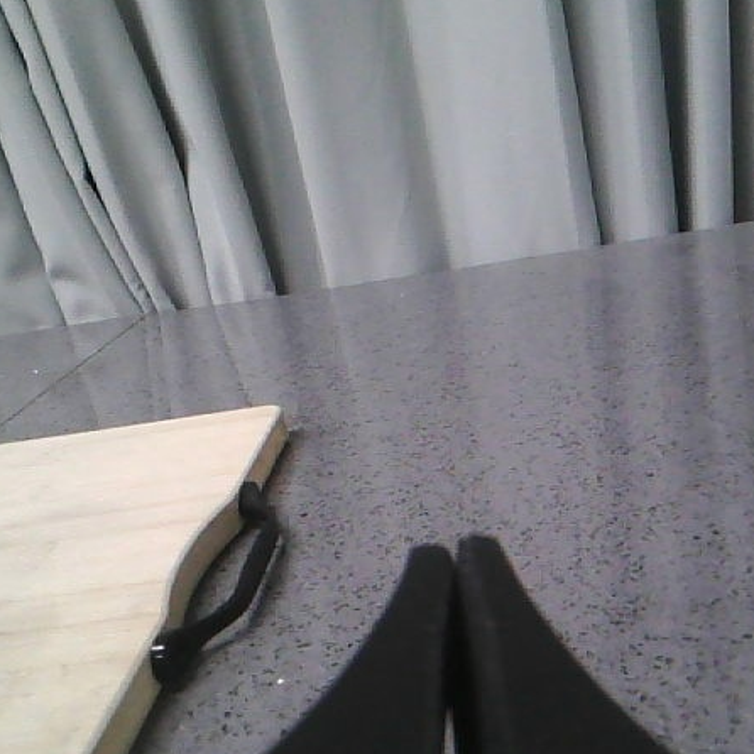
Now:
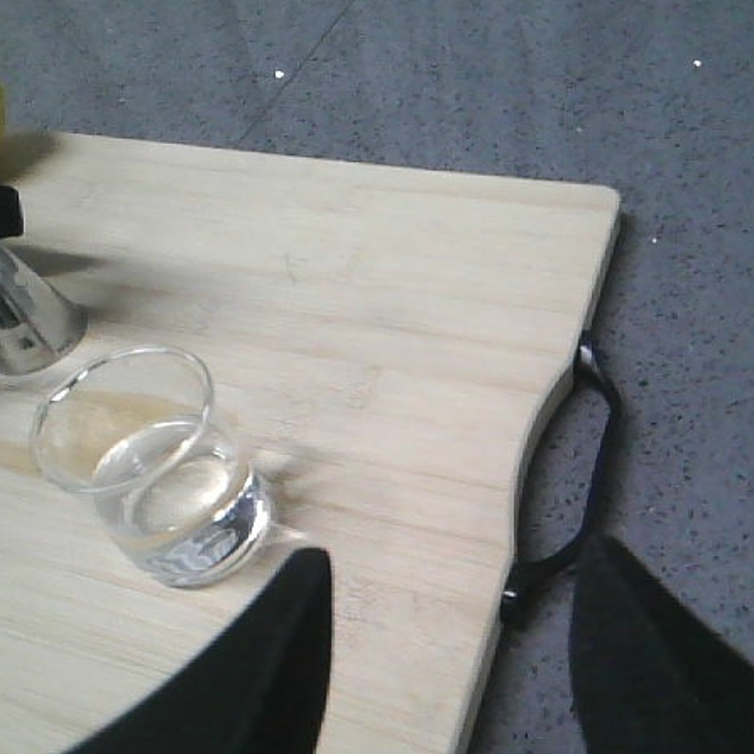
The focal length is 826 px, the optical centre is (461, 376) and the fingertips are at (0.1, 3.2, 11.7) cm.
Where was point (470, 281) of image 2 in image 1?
[149, 475]
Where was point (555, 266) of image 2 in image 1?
[225, 451]
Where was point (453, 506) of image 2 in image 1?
[112, 603]
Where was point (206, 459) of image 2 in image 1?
out of view
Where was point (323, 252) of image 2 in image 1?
[14, 490]
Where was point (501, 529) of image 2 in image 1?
[155, 605]
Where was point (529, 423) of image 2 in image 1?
[191, 539]
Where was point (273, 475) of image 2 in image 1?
out of view
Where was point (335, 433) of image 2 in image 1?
[4, 590]
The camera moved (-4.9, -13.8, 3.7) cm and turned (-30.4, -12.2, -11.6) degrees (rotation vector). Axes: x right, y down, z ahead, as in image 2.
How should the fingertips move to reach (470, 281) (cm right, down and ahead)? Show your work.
Same point in image 1: (149, 475)
Lens distortion: small
Corrected for the turn = (149, 475) rotated by (30.4, 12.2, 11.6) degrees = (353, -28)
Shift in y = -28 - 281 = -309 px
Pixels from centre = -28 - 376 = -404 px
Depth = (focal length * move down - pixels from centre * move ahead) / shift = (826 * (-13.8) - (-404) * 3.7) / (-309) = (-11398.8 - (-1494.8)) / (-309) = -9904 / (-309) = 32.1 cm
Right of the camera = (x - centre x) * depth / focal length = (470 - 461) * 32.1 / 826 = 0.3 cm
Down from the camera = (y - centre y) * depth / focal length = (281 - 376) * 32.1 / 826 = -3.7 cm
Offset = (right, down, depth) - fingertips = (0.3, -3.7, 32.1) - (0.1, 3.2, 11.7) = (0.2, -6.9, 20.4) cm
Between the fingers? no
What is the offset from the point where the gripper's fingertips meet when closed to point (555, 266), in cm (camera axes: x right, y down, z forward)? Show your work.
Same point in image 1: (225, 451)
Lens distortion: small
Corrected for the turn = (225, 451) rotated by (30.4, 12.2, 11.6) degrees = (431, -42)
Shift in y = -42 - 266 = -308 px
Pixels from centre = -42 - 376 = -418 px
Depth = (focal length * move down - pixels from centre * move ahead) / shift = (826 * (-13.8) - (-418) * 3.7) / (-308) = (-11398.8 - (-1546.6)) / (-308) = -9852.2 / (-308) = 32.0 cm
Right of the camera = (x - centre x) * depth / focal length = (555 - 461) * 32.0 / 826 = 3.6 cm
Down from the camera = (y - centre y) * depth / focal length = (266 - 376) * 32.0 / 826 = -4.3 cm
Offset = (right, down, depth) - fingertips = (3.6, -4.3, 32.0) - (0.1, 3.2, 11.7) = (3.5, -7.5, 20.3) cm
Between the fingers? no
